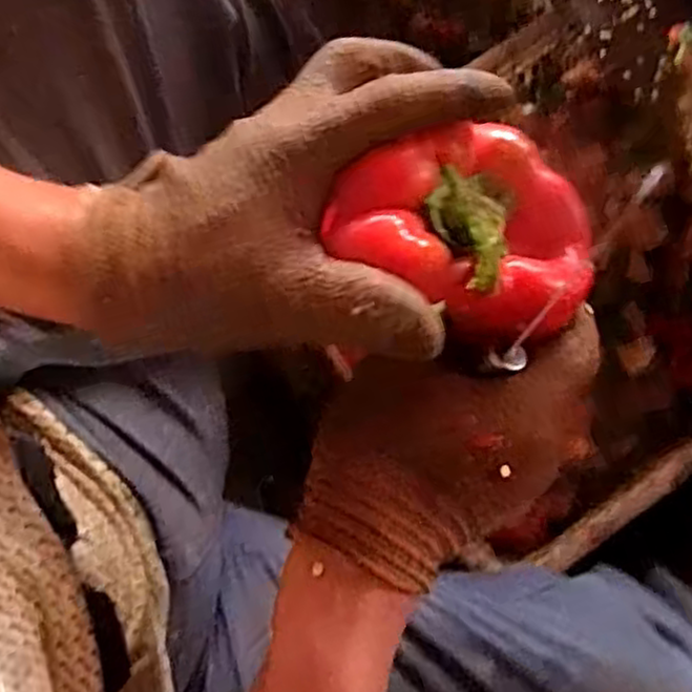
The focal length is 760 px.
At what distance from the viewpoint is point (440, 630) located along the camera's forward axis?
400mm

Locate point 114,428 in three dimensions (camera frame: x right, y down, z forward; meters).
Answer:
(-0.113, 0.039, 0.412)

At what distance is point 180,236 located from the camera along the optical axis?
0.890 feet

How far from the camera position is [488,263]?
0.259 meters

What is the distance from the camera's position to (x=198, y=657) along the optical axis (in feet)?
1.387

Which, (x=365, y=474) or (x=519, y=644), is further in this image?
(x=519, y=644)

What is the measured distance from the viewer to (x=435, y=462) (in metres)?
0.273

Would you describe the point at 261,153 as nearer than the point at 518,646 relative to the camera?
Yes

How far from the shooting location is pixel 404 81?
27.0cm

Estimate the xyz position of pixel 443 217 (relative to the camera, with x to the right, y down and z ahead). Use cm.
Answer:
(3.7, -4.8, 27.8)

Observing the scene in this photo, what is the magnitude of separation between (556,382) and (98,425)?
23.2cm

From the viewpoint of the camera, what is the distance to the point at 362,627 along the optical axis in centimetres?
28.3

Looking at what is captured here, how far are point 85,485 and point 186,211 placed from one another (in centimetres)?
16.5

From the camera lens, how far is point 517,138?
0.295 meters

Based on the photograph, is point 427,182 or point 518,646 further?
point 518,646

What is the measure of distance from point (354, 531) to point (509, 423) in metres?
0.066

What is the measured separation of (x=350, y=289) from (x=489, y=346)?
0.221 ft

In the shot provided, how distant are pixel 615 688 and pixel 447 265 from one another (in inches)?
8.56

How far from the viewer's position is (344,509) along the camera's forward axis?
0.279 m

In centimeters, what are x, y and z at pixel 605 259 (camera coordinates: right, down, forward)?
(22.0, -7.2, 61.3)
